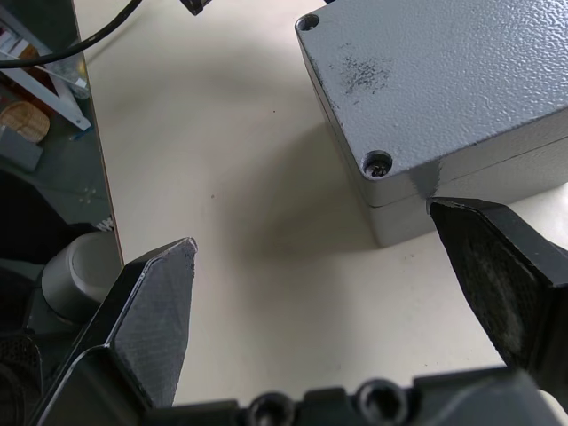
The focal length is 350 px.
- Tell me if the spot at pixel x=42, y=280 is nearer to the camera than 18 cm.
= no
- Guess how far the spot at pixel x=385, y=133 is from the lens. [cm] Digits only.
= 9.5
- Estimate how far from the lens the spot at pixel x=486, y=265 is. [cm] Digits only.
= 7.5
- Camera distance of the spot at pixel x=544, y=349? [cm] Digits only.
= 6.2
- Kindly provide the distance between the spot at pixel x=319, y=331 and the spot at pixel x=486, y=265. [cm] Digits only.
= 7.8
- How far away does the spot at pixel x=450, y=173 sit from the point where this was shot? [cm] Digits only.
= 9.6
